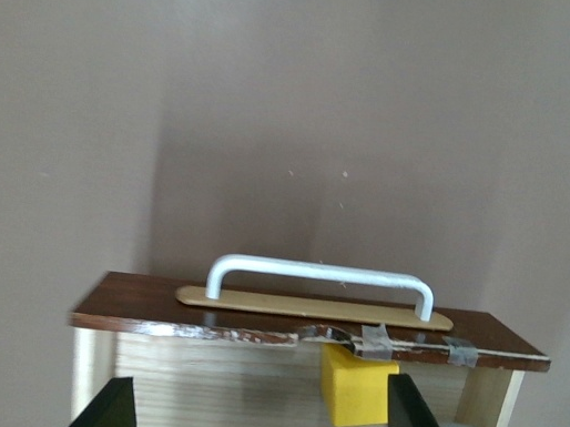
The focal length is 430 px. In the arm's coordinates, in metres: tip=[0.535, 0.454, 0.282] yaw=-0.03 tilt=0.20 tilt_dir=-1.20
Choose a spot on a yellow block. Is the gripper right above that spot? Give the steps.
Yellow block: at (353, 383)
Going straight down, the gripper lands at: (255, 203)
Offset right in the image ≈ 0.064 m
Offset up in the image ≈ -0.089 m
Image right, in the arm's axes = (cos(yaw), sin(yaw)) = (cos(-0.03), sin(-0.03)) = (1.000, -0.030)
Image up, in the arm's axes = (-sin(yaw), cos(yaw)) = (0.030, 1.000)
Move = offset right × image right + offset up × image up = 0.064 × (1.000, -0.030) + (-0.089) × (0.030, 1.000) = (0.061, -0.091) m
Target = tip + move = (0.535, 0.454) + (0.061, -0.091) = (0.596, 0.363) m
Length of the move = √(0.061² + (-0.091)²) = 0.110 m
Lined up (within 0.02 m)? 0.110 ≥ 0.02, so no
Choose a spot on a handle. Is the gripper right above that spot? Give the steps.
Handle: at (230, 263)
Going straight down, the gripper lands at: (255, 203)
Offset right in the image ≈ -0.019 m
Offset up in the image ≈ -0.005 m
Image right, in the arm's axes = (cos(yaw), sin(yaw)) = (cos(-0.03), sin(-0.03)) = (1.000, -0.030)
Image up, in the arm's axes = (-sin(yaw), cos(yaw)) = (0.030, 1.000)
Move = offset right × image right + offset up × image up = -0.019 × (1.000, -0.030) + (-0.005) × (0.030, 1.000) = (-0.019, -0.004) m
Target = tip + move = (0.535, 0.454) + (-0.019, -0.004) = (0.516, 0.450) m
Length of the move = √((-0.019)² + (-0.004)²) = 0.019 m
Lined up (within 0.02 m)? 0.019 < 0.02, so yes
